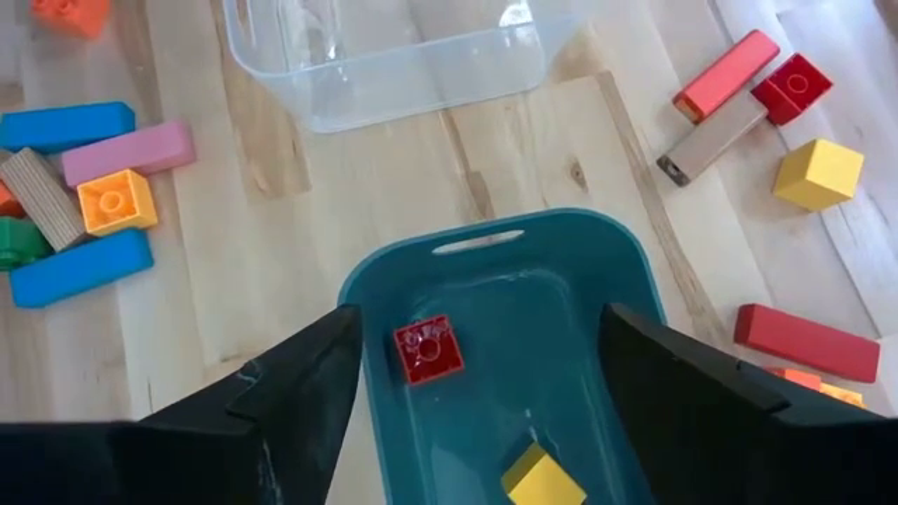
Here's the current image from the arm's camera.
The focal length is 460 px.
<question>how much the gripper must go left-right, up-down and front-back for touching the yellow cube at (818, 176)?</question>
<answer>Right 8.4 inches, up 0.1 inches, forward 6.9 inches</answer>
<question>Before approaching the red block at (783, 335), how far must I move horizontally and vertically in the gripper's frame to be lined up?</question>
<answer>Right 7.4 inches, down 3.4 inches</answer>
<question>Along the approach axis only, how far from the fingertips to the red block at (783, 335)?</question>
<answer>Approximately 5.4 inches</answer>
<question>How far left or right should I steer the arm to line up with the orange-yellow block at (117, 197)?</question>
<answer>Left 8.4 inches</answer>
